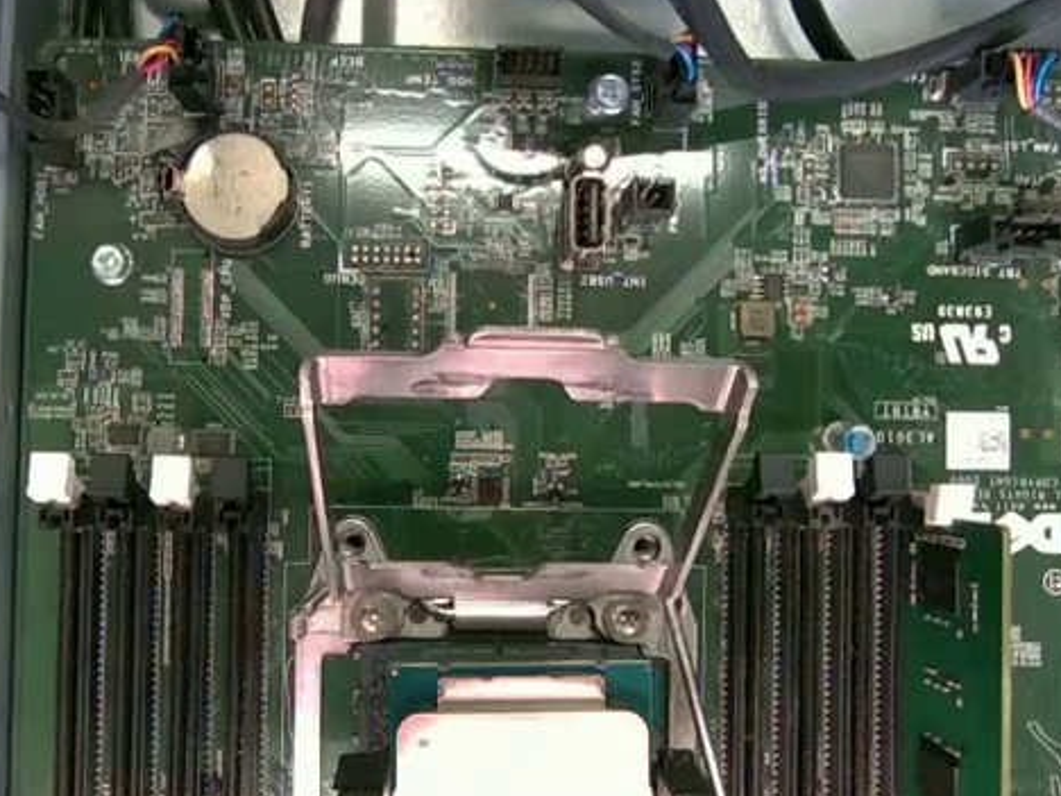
distance camera to the green motherboard located at (935, 280) = 17.7 cm
the chip located at (864, 162) width estimate = 1.1 cm
the chip located at (864, 162) distance to camera = 17.7 cm
